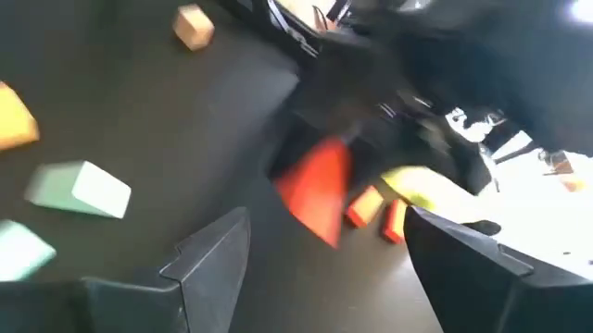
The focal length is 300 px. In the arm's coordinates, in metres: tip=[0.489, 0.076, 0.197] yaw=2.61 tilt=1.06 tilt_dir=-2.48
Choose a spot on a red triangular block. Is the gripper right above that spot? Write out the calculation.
Red triangular block: pixel (315, 193)
Going straight down, the gripper lands at: (182, 299)
Gap right in the picture ≈ 0.015 m
Gap up in the picture ≈ 0.028 m
Picture right, in the arm's axes = (cos(yaw), sin(yaw)) = (cos(2.61), sin(2.61)) = (-0.862, 0.507)
Picture up, in the arm's axes = (-sin(yaw), cos(yaw)) = (-0.507, -0.862)
Move = gap right × picture right + gap up × picture up = 0.015 × (-0.862, 0.507) + 0.028 × (-0.507, -0.862) = (-0.027, -0.017) m
New position = tip + move = (0.489, 0.076) + (-0.027, -0.017) = (0.462, 0.059) m
Length of the move = √((-0.027)² + (-0.017)²) = 0.032 m
Lined up (within 0.02 m)? 0.032 ≥ 0.02, so no
